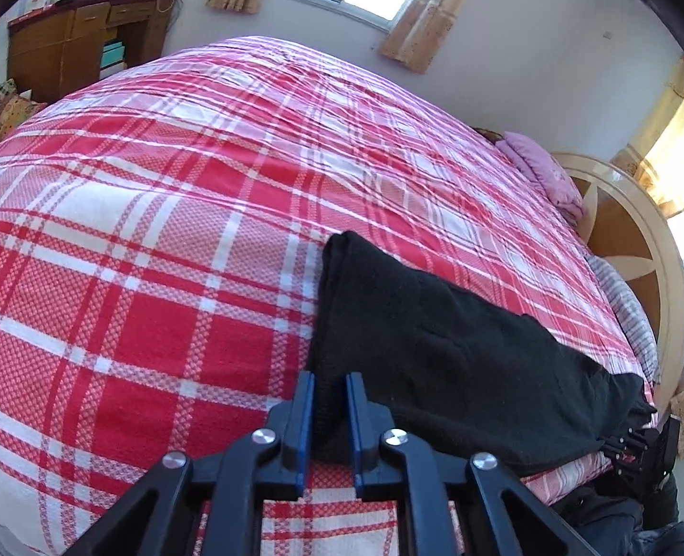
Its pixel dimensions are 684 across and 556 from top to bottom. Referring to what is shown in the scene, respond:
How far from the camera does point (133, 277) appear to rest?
112 mm

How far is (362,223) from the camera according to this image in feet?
0.79

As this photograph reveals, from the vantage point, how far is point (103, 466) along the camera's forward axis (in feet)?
0.21

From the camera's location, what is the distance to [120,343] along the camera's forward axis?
94 millimetres

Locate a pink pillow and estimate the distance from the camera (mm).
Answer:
(547,171), 1170 mm

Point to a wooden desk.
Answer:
(79, 37)

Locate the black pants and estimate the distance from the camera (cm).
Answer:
[451,348], 17.3 cm

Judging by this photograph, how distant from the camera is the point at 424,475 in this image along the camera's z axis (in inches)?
2.32

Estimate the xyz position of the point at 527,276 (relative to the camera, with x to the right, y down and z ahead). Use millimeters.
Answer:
(296, -10, 400)

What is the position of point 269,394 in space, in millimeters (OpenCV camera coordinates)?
(-32, 51, 119)

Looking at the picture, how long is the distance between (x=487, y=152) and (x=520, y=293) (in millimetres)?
928

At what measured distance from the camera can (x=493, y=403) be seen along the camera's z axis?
176 millimetres

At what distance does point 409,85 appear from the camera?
1880 mm

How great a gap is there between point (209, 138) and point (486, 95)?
2570 mm

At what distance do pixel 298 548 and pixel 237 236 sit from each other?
0.16 metres

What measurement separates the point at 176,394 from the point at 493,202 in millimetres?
620

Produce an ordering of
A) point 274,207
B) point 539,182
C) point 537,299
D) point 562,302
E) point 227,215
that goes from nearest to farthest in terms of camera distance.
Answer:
point 227,215 < point 274,207 < point 537,299 < point 562,302 < point 539,182

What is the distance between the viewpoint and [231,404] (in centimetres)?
10.7

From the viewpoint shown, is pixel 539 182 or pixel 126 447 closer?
pixel 126 447

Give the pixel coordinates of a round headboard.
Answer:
[632,229]

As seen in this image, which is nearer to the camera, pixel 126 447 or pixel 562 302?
pixel 126 447
